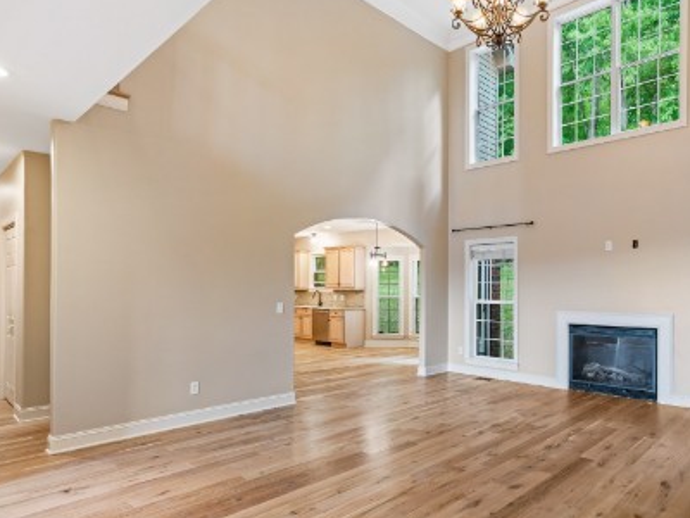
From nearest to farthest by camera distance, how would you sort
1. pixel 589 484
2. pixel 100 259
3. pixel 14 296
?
pixel 589 484 → pixel 100 259 → pixel 14 296

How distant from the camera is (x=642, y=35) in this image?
5847mm

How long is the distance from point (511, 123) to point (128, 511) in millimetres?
6749

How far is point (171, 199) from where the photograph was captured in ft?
15.9

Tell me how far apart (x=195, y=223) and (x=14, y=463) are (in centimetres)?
245

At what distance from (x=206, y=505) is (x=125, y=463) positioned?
1154 mm

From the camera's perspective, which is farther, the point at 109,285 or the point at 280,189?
the point at 280,189

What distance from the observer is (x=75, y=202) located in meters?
4.34

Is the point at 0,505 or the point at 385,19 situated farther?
the point at 385,19

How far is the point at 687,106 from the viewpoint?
206 inches

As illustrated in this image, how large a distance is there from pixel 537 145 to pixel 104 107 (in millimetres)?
5264

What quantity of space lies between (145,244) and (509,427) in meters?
3.86

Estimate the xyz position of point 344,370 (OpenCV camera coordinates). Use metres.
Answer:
(0.02, 1.88, 8.00)

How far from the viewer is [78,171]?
4369 millimetres

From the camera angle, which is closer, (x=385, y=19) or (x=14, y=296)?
(x=14, y=296)

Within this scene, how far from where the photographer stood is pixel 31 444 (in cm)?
438

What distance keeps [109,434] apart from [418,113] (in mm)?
5756

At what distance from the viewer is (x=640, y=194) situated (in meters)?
5.54

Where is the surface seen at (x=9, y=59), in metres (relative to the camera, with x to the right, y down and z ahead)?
(-2.02, -1.21, 3.26)

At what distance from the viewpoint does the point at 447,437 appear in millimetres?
4167

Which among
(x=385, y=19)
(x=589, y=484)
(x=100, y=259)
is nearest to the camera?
(x=589, y=484)

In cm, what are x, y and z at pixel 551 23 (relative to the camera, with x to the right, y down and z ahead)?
(294, -332, 664)

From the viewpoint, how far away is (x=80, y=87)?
365cm
